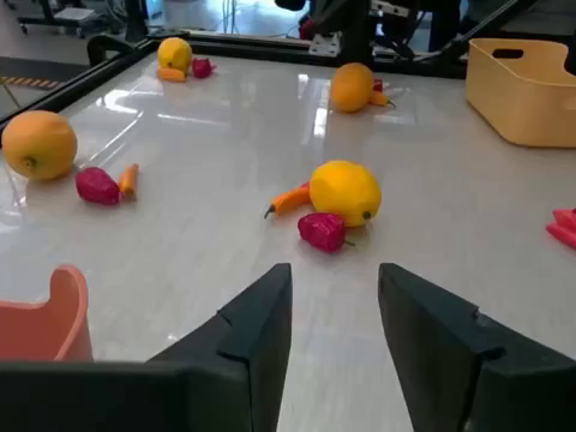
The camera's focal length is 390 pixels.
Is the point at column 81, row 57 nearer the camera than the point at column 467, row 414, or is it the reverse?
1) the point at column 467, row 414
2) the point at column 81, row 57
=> 1)
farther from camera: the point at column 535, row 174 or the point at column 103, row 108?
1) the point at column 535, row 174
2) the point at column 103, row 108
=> 2)
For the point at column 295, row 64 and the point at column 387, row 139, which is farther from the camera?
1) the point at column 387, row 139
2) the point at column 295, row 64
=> 2)
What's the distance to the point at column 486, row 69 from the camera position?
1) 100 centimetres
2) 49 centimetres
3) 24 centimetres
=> 2)
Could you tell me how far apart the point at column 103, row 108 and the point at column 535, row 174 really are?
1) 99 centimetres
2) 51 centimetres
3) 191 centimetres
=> 2)
